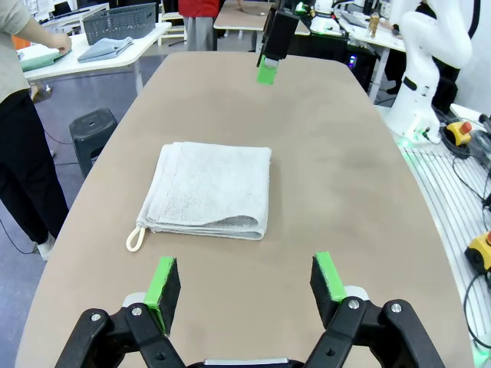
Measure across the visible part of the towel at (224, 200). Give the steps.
Physical span ≈ 17.9 cm
Opposite edges: (148, 196), (268, 203)
Span in pixels = √((268 - 148)² + (203 - 196)²) = 120 px
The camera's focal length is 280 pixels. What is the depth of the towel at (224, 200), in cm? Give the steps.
Distance = focal length · physical span / span in pixels = 280 · 17.9 / 120 = 41.8 cm
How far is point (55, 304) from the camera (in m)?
0.277
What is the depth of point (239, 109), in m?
0.590
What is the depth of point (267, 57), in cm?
32.0
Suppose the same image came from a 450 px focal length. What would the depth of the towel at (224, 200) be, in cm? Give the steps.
Distance = focal length · physical span / span in pixels = 450 · 17.9 / 120 = 67.1 cm
